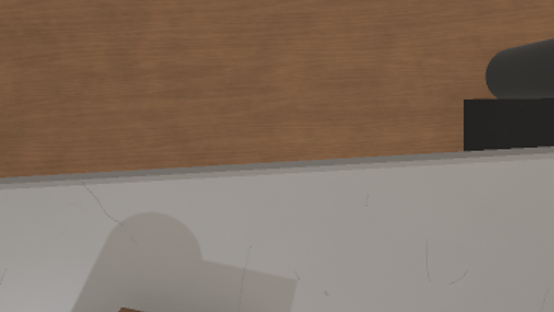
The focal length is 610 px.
Distance of the point at (202,23) relative to the point at (383,41)? Answer in millimeters.
=> around 309 millimetres
Which is further into the scene, the point at (250,263) or the point at (383,41)?
=> the point at (383,41)
Along the viewing direction, how far away is the point at (310,272)? Answer in millimeters.
=> around 243 millimetres
Determine whether the point at (202,23) or the point at (539,273) is closer to the camera.
=> the point at (539,273)
What is the distance between the point at (539,273) and the point at (250,263), measured point to point? Answer in millimeters.
=> around 116 millimetres
What distance is the point at (426,14) from the camera at? Answer in millimeters.
=> around 1050 millimetres
Compute the norm of the vector from the point at (310,272) to the point at (426,14). Answer in millimeters.
=> around 888 millimetres
Does the point at (152,156) sit beyond the 700 millimetres mark from the camera?
=> yes
